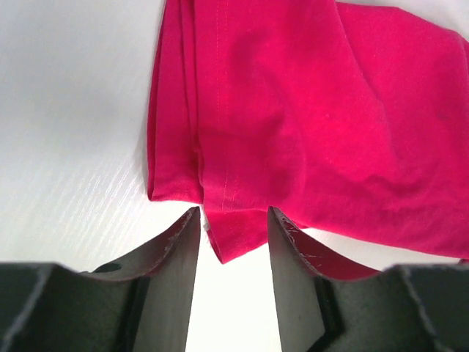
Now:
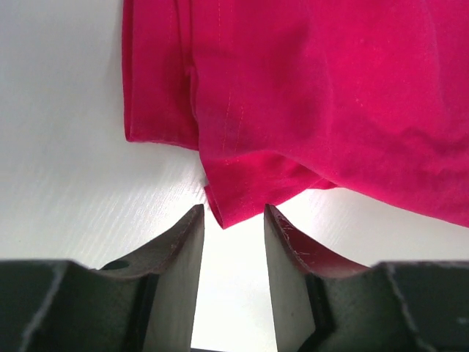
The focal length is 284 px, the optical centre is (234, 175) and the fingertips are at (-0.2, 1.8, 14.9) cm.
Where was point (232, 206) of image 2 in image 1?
[229, 246]
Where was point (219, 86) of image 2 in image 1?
[219, 161]
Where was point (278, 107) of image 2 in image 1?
[263, 175]
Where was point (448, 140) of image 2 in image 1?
[404, 183]
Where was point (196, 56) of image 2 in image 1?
[202, 140]
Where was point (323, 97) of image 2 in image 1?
[296, 165]
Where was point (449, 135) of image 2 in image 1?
[404, 179]
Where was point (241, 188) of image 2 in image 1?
[236, 232]
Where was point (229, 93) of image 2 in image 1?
[226, 166]
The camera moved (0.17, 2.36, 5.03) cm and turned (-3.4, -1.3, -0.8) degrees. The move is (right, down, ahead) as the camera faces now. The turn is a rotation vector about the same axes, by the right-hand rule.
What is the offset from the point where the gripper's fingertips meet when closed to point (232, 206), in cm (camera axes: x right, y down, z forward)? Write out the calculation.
Match in image 1: (229, 246)
Lens distortion: small
Corrected for the turn = (229, 246) rotated by (3.4, 1.3, 0.8) degrees = (235, 228)
Shift in y = 228 - 206 = 22 px
Pixels from centre = 228 - 175 = 53 px
Depth = (focal length * move down - pixels from centre * move ahead) / shift = (284 * 2.36 - 53 * 5.03) / 22 = (670.24 - 266.59) / 22 = 403.65 / 22 = 18.3 cm
Right of the camera = (x - centre x) * depth / focal length = (232 - 234) * 18.3 / 284 = -0.1 cm
Down from the camera = (y - centre y) * depth / focal length = (206 - 175) * 18.3 / 284 = 2.0 cm
Offset = (right, down, depth) - fingertips = (-0.1, 2.0, 18.3) - (-0.2, 1.8, 14.9) = (0.1, 0.2, 3.4) cm
Between the fingers? no
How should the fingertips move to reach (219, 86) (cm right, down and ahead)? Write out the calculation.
Match in image 1: (219, 161)
Lens distortion: small
Corrected for the turn = (219, 161) rotated by (3.4, 1.3, 0.8) degrees = (226, 144)
Shift in y = 144 - 86 = 58 px
Pixels from centre = 144 - 175 = -31 px
Depth = (focal length * move down - pixels from centre * move ahead) / shift = (284 * 2.36 - (-31) * 5.03) / 58 = (670.24 - (-155.93)) / 58 = 826.17 / 58 = 14.2 cm
Right of the camera = (x - centre x) * depth / focal length = (219 - 234) * 14.2 / 284 = -0.8 cm
Down from the camera = (y - centre y) * depth / focal length = (86 - 175) * 14.2 / 284 = -4.5 cm
Offset = (right, down, depth) - fingertips = (-0.8, -4.5, 14.2) - (-0.2, 1.8, 14.9) = (-0.6, -6.3, -0.7) cm
Between the fingers? no
